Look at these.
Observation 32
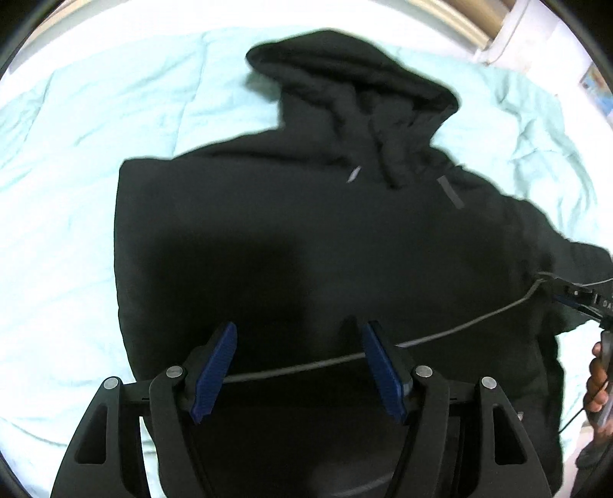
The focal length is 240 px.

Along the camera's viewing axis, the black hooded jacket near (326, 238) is 167 millimetres out.
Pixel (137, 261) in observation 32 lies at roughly 128 millimetres from the camera.
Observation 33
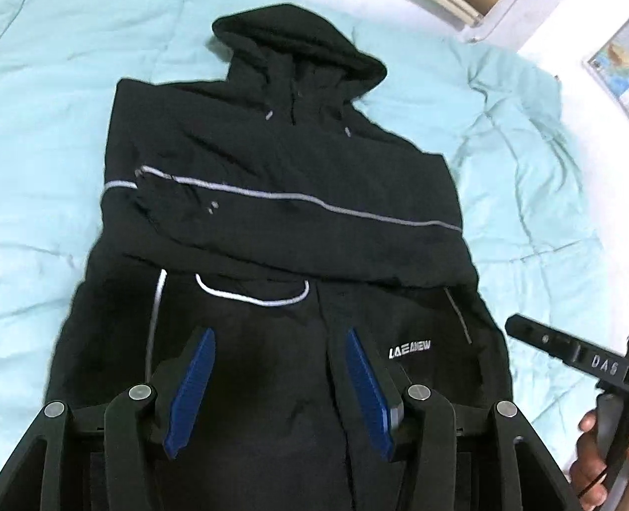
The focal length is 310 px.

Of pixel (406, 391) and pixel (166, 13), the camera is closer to pixel (406, 391).
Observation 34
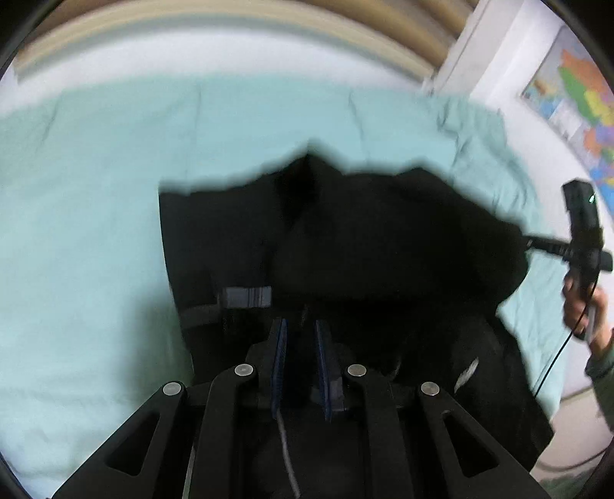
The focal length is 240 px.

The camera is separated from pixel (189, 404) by 61 millimetres.
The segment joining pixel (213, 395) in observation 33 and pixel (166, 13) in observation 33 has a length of 596 millimetres.
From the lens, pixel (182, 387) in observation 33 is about 74 millimetres away.
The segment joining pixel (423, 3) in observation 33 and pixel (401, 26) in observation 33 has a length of 107 millimetres.
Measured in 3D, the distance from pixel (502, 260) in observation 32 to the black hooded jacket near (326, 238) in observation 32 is 238 millimetres.
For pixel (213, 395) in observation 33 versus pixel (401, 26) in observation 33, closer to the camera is pixel (213, 395) in observation 33.
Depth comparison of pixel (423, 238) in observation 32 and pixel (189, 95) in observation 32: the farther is pixel (189, 95) in observation 32.
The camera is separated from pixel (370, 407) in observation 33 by 79 millimetres.
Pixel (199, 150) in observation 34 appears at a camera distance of 327 millimetres.
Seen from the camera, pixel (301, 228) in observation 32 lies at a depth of 164 millimetres.
